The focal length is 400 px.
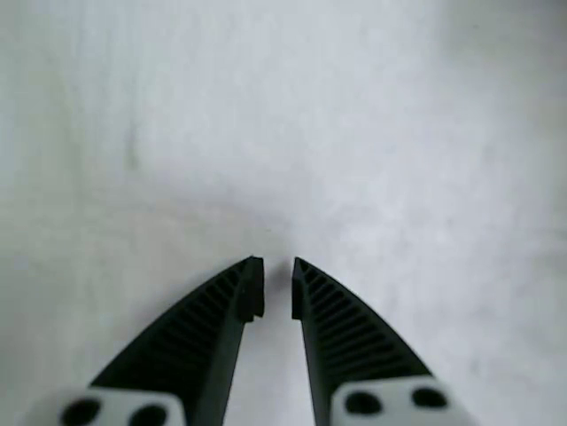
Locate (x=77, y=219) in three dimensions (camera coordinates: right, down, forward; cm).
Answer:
(-7.9, 0.3, 15.4)

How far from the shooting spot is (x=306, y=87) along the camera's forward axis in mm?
161

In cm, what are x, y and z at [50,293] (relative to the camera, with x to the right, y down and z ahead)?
(-8.9, 3.1, 15.3)

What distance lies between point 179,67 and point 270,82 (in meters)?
0.035

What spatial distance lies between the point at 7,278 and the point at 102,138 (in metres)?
0.063

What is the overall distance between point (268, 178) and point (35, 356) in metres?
0.112

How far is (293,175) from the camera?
0.163 meters

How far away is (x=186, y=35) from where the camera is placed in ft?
0.499

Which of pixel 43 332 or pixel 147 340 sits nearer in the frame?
pixel 147 340

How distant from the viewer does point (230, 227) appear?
16.2 centimetres

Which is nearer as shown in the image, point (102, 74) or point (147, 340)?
point (147, 340)

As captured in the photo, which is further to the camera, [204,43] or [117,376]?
[204,43]

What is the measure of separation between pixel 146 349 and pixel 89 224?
69mm

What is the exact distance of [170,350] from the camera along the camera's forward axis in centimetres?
10.6

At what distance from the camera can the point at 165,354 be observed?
104mm

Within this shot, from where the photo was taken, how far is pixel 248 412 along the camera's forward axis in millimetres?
163

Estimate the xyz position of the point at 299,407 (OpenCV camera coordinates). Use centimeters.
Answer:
(0.6, 8.1, 16.7)

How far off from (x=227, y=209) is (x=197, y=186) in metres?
0.015

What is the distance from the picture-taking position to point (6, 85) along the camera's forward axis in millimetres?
145

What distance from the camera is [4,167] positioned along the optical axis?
14.8 cm

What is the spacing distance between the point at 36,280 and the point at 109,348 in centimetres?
3.9
